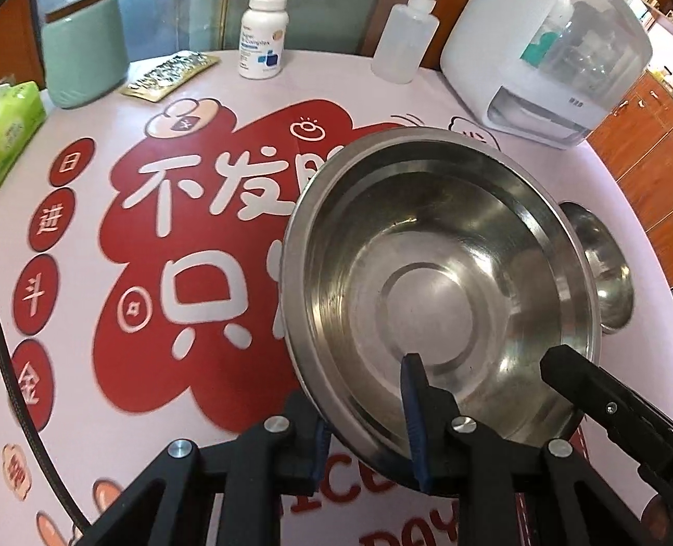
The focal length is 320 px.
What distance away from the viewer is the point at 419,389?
0.308 feet

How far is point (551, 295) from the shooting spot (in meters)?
0.142

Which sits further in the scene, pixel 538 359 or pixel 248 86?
pixel 248 86

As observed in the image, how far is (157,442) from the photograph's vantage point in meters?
0.145

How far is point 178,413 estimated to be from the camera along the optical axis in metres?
0.156

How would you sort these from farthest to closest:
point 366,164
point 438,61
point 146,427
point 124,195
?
point 438,61, point 124,195, point 146,427, point 366,164

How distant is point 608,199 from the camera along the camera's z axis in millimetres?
392

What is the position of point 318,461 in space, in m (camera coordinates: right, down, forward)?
(-0.005, 0.048, 0.072)

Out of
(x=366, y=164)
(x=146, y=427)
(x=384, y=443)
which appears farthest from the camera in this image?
(x=146, y=427)

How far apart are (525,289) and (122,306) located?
0.246 meters

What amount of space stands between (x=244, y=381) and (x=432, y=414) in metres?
0.126

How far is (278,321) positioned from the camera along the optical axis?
0.195m

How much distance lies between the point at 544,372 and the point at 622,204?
55.8cm

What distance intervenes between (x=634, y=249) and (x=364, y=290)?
51.3 centimetres

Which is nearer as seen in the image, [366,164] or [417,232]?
[366,164]

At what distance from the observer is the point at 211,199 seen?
226 mm

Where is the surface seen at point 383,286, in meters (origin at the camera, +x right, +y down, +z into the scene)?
(0.023, 0.006, 0.153)

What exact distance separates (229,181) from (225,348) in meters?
0.131

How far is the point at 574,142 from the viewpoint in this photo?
392 mm

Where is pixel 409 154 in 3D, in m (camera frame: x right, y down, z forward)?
(0.033, -0.054, 0.136)

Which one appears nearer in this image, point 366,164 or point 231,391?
point 366,164

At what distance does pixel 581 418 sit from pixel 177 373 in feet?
0.701

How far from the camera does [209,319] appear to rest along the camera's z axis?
0.186m
